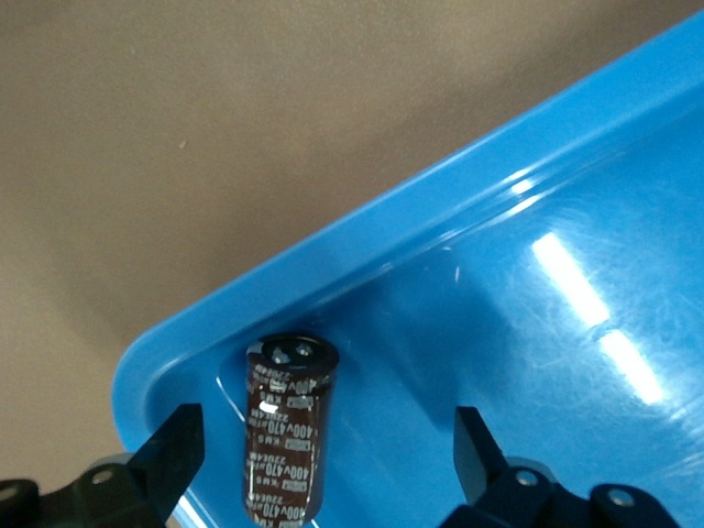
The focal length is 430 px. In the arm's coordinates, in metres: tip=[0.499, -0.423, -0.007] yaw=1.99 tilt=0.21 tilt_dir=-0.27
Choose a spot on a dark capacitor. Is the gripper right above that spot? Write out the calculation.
Dark capacitor: at (288, 427)
Where the gripper would land: (328, 429)
Error right in the image ≈ -0.005 m
Error up in the image ≈ 0.023 m
Image right, in the arm's axes = (cos(yaw), sin(yaw)) = (cos(1.99), sin(1.99)) = (-0.407, 0.913)
Image up, in the arm's axes = (-sin(yaw), cos(yaw)) = (-0.913, -0.407)
Move = error right × image right + error up × image up = -0.005 × (-0.407, 0.913) + 0.023 × (-0.913, -0.407) = (-0.019, -0.014) m
New position = tip + move = (0.499, -0.423) + (-0.019, -0.014) = (0.480, -0.437) m
Length of the move = √((-0.019)² + (-0.014)²) = 0.024 m
Lined up (within 0.02 m)? 0.024 ≥ 0.02, so no
